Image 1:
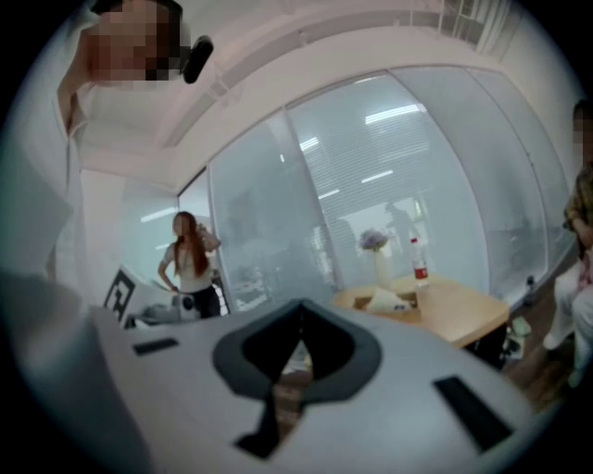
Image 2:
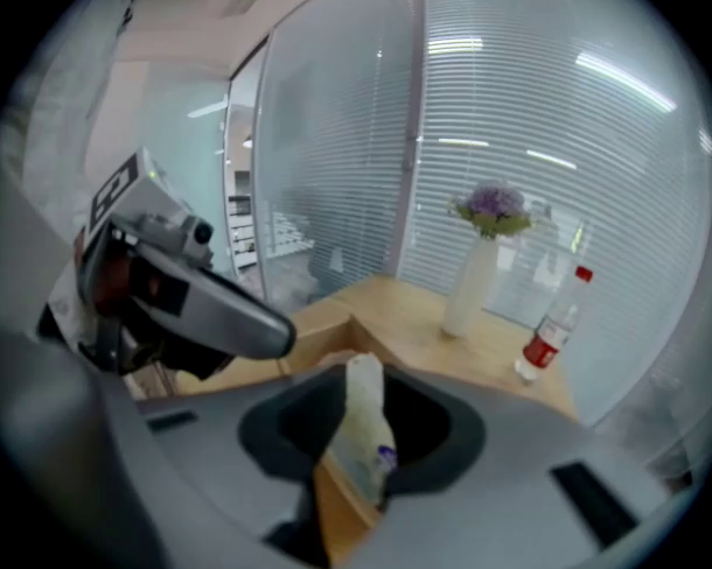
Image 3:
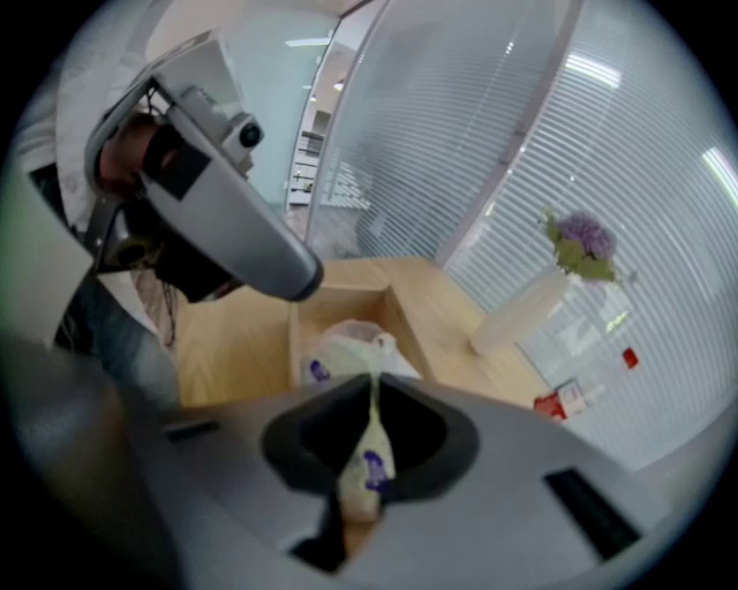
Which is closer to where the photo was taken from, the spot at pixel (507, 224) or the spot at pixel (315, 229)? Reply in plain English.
Of the spot at pixel (507, 224) and the spot at pixel (315, 229), the lower depth value goes to the spot at pixel (507, 224).

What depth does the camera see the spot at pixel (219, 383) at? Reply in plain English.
Along the camera's viewing axis, the spot at pixel (219, 383) is 0.127 metres out.

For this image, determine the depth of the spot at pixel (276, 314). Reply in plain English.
The spot at pixel (276, 314) sits 0.212 metres from the camera.

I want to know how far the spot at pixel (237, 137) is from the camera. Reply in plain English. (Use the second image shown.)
The distance between the lens and the spot at pixel (237, 137) is 2.543 metres.

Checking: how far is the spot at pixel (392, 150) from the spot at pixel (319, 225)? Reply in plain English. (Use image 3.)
Measured point to point, the spot at pixel (392, 150) and the spot at pixel (319, 225) are 0.752 metres apart.

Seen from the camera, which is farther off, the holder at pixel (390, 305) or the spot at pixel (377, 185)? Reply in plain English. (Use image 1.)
Between the holder at pixel (390, 305) and the spot at pixel (377, 185), the object deeper in the scene is the spot at pixel (377, 185).

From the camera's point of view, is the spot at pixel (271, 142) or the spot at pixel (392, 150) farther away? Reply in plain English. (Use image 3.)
Of the spot at pixel (392, 150) and the spot at pixel (271, 142), the more distant from the viewpoint is the spot at pixel (271, 142).

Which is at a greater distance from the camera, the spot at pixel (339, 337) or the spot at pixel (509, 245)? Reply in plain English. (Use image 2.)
Comparing the spot at pixel (509, 245) and the spot at pixel (339, 337), the more distant object is the spot at pixel (509, 245).

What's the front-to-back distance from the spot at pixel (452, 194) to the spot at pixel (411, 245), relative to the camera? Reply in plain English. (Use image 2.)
Relative to the camera, the spot at pixel (411, 245) is deeper than the spot at pixel (452, 194) by 0.125 metres.

